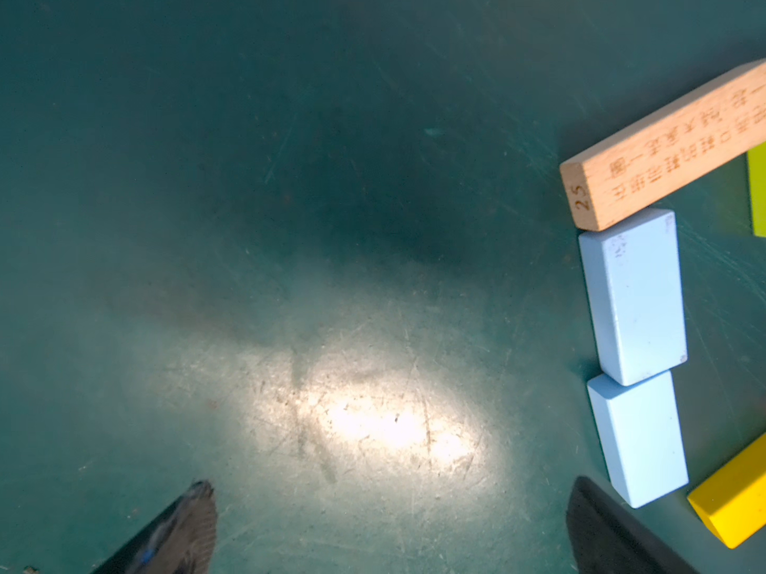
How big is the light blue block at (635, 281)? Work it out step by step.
Physical size ~ 6.2 cm
Endpoints: (625, 219), (651, 375)
Apparent size = sqrt((651 - 625)**2 + (375 - 219)**2) = 158 px
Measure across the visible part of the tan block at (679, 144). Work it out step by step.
Physical size ~ 2.7 cm
Endpoints: (660, 109), (697, 177)
Apparent size = sqrt((697 - 660)**2 + (177 - 109)**2) = 77 px
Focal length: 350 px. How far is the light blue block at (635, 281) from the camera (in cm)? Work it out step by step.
Depth = focal length * physical size / apparent size = 350 * 6.2 / 158 = 13.7 cm
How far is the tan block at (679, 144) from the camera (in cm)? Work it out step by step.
Depth = focal length * physical size / apparent size = 350 * 2.7 / 77 = 12.3 cm
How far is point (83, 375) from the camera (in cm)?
12.6
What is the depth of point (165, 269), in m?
0.121
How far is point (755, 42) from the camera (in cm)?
12.8
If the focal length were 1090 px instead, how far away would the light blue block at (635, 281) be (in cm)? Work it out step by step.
Depth = focal length * physical size / apparent size = 1090 * 6.2 / 158 = 42.8 cm
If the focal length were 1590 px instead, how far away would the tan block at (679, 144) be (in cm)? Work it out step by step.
Depth = focal length * physical size / apparent size = 1590 * 2.7 / 77 = 55.8 cm
